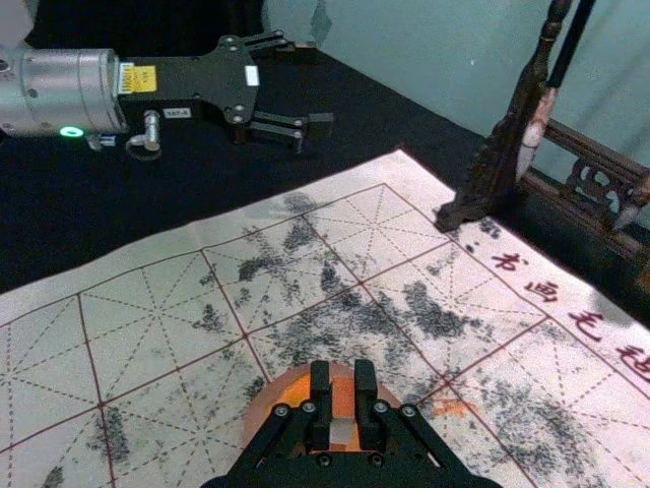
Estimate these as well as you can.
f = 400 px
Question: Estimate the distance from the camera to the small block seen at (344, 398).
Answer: ~15.6 centimetres

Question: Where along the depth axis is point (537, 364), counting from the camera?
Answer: ~26.3 centimetres

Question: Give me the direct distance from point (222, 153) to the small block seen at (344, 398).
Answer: ~36.8 centimetres

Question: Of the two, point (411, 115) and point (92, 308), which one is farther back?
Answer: point (411, 115)

